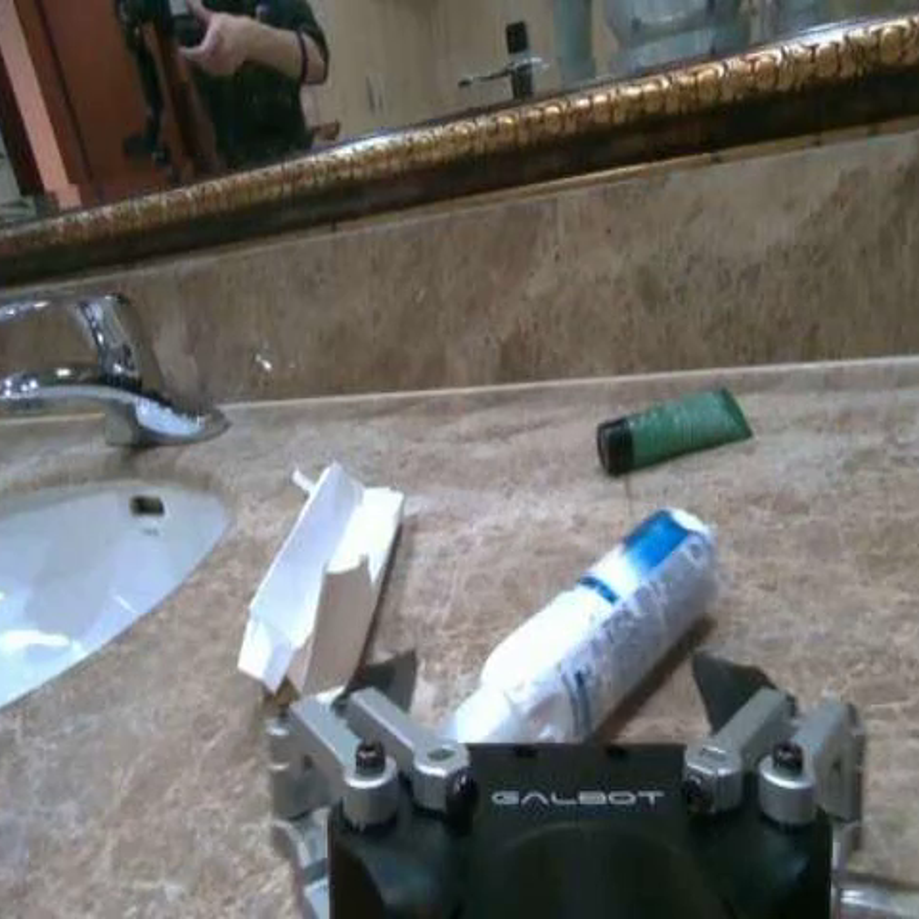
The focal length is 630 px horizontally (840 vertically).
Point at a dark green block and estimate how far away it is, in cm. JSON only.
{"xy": [672, 429], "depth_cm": 40.0}
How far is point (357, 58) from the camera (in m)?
2.34
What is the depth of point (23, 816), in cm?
25.3
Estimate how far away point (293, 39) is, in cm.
148.1
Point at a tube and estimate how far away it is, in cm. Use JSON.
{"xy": [586, 630], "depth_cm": 22.5}
